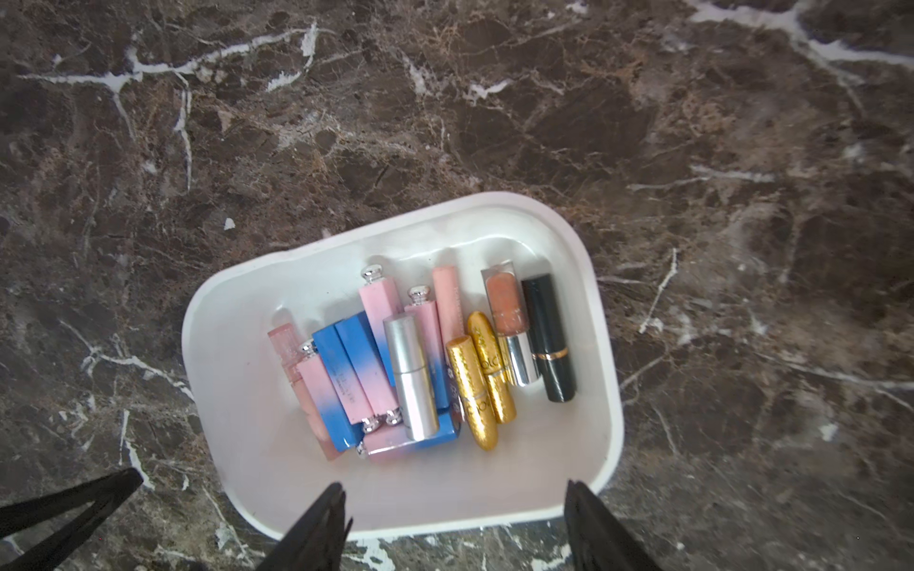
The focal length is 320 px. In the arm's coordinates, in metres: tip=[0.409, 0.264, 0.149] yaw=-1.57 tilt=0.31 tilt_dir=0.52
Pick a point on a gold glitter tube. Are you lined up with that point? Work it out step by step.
Gold glitter tube: pixel (477, 324)
Going straight down, the gripper lands at: (485, 328)
Offset right in the image ~ -0.006 m
Offset up in the image ~ 0.003 m
Image right, in the arm's axes = (cos(yaw), sin(yaw)) = (cos(-1.57), sin(-1.57)) = (0.001, -1.000)
Image up, in the arm's axes = (-sin(yaw), cos(yaw)) = (1.000, 0.001)
Move = offset right * image right + offset up * image up = -0.006 * (0.001, -1.000) + 0.003 * (1.000, 0.001) = (0.003, 0.006) m
Goal = tip + move = (0.409, 0.264) + (0.003, 0.006) = (0.412, 0.270) m
Length of the move = sqrt(0.003**2 + 0.006**2) = 0.007 m
Lined up (within 0.02 m)? 0.007 < 0.02, so yes
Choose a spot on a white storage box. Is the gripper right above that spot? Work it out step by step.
White storage box: pixel (455, 486)
Going straight down, the gripper lands at: (485, 328)
Offset right in the image ~ -0.014 m
Offset up in the image ~ -0.079 m
Image right, in the arm's axes = (cos(yaw), sin(yaw)) = (cos(-1.57), sin(-1.57)) = (0.001, -1.000)
Image up, in the arm's axes = (-sin(yaw), cos(yaw)) = (1.000, 0.001)
Move = offset right * image right + offset up * image up = -0.014 * (0.001, -1.000) + (-0.079) * (1.000, 0.001) = (-0.079, 0.014) m
Goal = tip + move = (0.409, 0.264) + (-0.079, 0.014) = (0.330, 0.278) m
Length of the move = sqrt((-0.079)**2 + 0.014**2) = 0.080 m
Lined up (within 0.02 m)? 0.080 >= 0.02, so no
